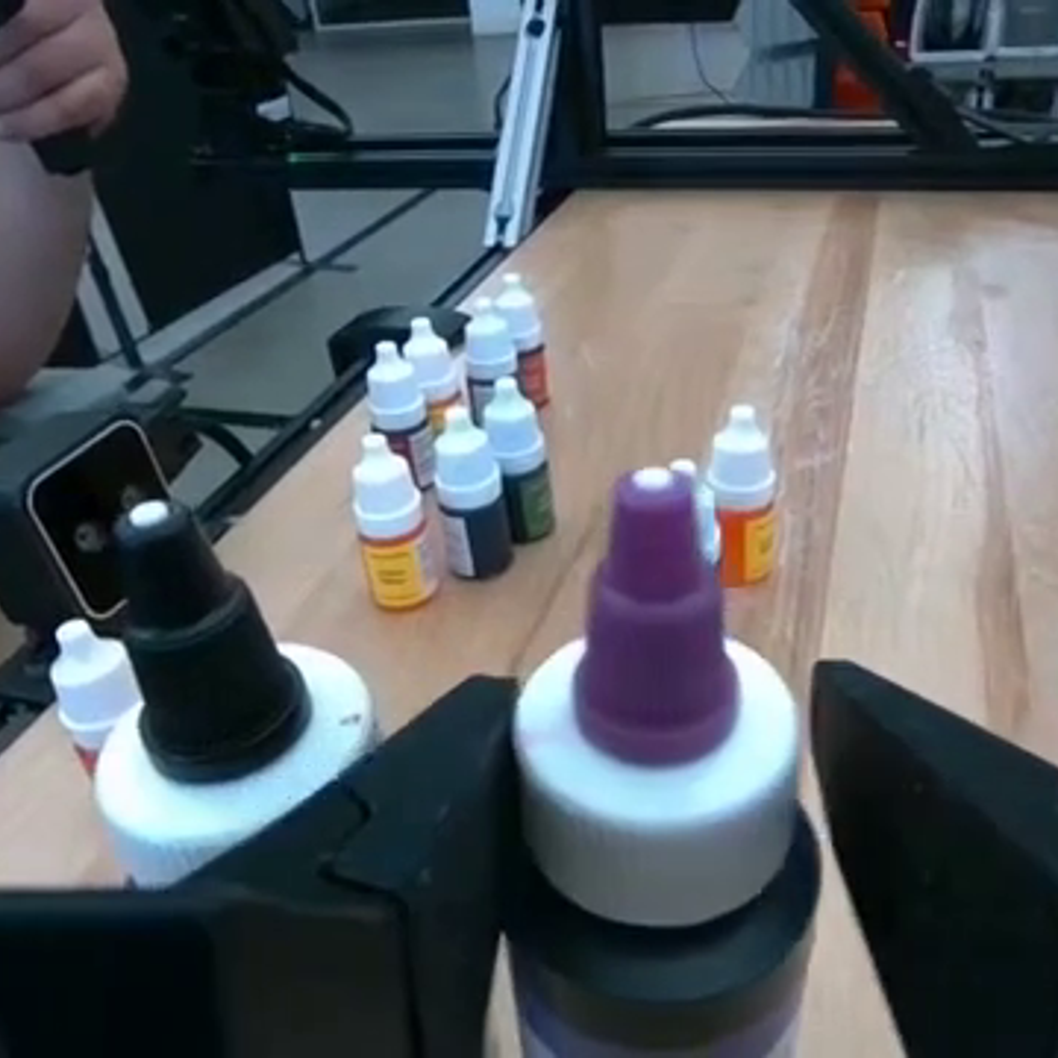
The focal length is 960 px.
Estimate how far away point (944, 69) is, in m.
1.833
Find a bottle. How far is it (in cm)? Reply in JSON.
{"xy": [668, 891], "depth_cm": 8.4}
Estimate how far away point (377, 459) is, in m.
0.244
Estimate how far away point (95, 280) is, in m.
2.377
